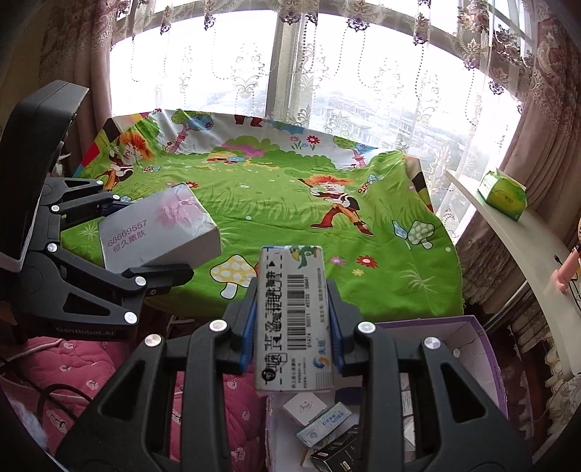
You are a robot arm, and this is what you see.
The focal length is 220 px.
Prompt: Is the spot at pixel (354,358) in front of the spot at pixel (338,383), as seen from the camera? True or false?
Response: True

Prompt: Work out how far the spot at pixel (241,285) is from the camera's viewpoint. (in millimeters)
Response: 277 millimeters

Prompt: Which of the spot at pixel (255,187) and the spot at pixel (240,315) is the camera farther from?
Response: The spot at pixel (255,187)

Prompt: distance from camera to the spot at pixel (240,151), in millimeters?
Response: 670 millimeters

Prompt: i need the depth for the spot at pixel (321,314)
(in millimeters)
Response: 94 millimeters

